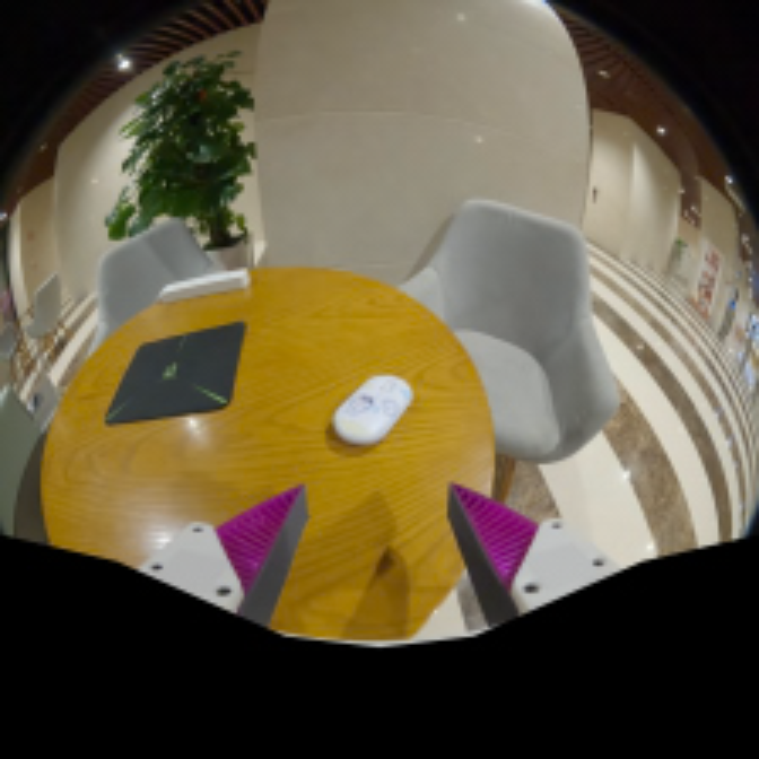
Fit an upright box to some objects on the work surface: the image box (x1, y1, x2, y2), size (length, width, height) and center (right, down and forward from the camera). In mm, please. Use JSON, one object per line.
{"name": "white computer mouse", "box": [332, 376, 413, 444], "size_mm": [101, 58, 24], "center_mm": [-5, 34, 328]}

